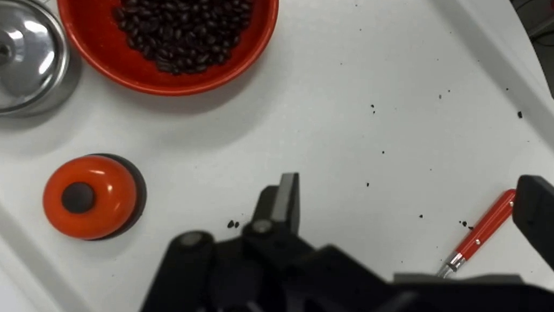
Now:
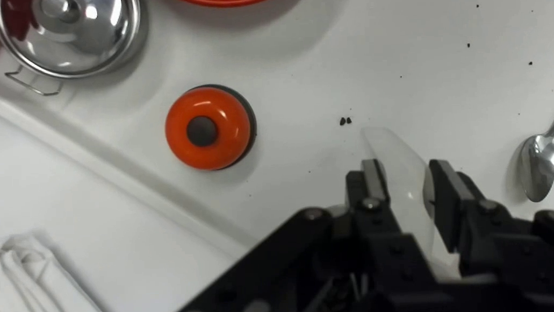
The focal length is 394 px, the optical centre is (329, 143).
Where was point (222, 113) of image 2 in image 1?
[108, 185]
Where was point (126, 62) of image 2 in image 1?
[40, 113]
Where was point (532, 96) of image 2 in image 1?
[418, 247]
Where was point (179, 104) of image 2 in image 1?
[69, 165]
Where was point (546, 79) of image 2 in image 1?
[433, 235]
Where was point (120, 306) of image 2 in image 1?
out of view
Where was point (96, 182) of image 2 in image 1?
out of view
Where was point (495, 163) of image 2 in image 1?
hidden
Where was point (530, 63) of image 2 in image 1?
[420, 216]
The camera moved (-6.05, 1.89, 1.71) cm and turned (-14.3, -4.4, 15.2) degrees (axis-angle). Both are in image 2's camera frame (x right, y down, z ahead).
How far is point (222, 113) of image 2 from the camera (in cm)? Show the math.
Match in image 1: (108, 185)
Lens distortion: small
Corrected for the turn = (108, 185) rotated by (14.3, 4.4, -15.2) degrees = (153, 138)
Shift in x = 153 - 222 = -69 px
Pixels from centre = 153 - 329 = -176 px
Depth = (focal length × move right - pixels from centre × move ahead) / shift = (394 × (-6.05) - (-176) × 1.71) / (-69) = (-2383.7 - (-300.96)) / (-69) = -2082.74 / (-69) = 30.2 cm
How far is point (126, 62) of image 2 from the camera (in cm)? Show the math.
Match in image 1: (40, 113)
Lens distortion: small
Corrected for the turn = (40, 113) rotated by (14.3, 4.4, -15.2) degrees = (67, 89)
Shift in x = 67 - 126 = -59 px
Pixels from centre = 67 - 329 = -262 px
Depth = (focal length × move right - pixels from centre × move ahead) / shift = (394 × (-6.05) - (-262) × 1.71) / (-59) = (-2383.7 - (-448.02)) / (-59) = -1935.68 / (-59) = 32.8 cm
